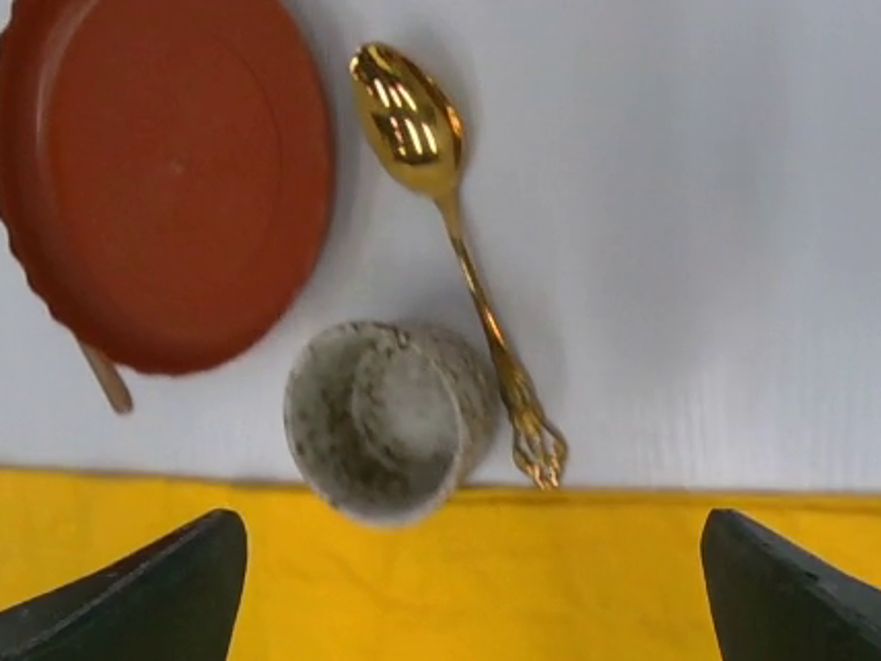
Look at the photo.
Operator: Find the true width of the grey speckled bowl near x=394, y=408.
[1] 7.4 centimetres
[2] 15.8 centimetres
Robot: [1] 7.4 centimetres
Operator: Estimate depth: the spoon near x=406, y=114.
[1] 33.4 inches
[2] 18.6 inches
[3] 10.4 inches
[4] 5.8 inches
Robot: [3] 10.4 inches
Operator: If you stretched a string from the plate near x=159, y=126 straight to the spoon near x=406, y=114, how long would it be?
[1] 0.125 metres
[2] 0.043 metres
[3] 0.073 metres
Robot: [1] 0.125 metres
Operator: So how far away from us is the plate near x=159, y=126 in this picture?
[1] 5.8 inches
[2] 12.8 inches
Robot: [2] 12.8 inches
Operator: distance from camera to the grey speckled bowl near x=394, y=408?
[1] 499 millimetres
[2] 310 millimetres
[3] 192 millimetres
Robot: [2] 310 millimetres
